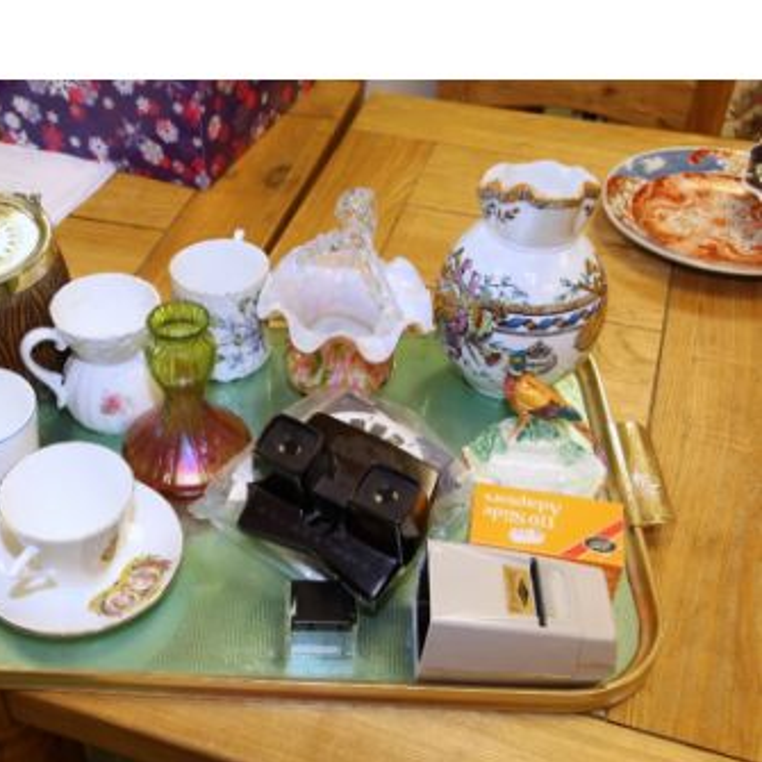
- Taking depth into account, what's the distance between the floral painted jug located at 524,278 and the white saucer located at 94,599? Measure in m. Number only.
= 0.342
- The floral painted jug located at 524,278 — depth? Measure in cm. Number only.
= 94.8
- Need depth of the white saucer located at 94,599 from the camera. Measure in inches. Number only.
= 35.0
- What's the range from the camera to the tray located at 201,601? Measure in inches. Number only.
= 35.5
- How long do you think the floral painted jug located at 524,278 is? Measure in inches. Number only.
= 6.1
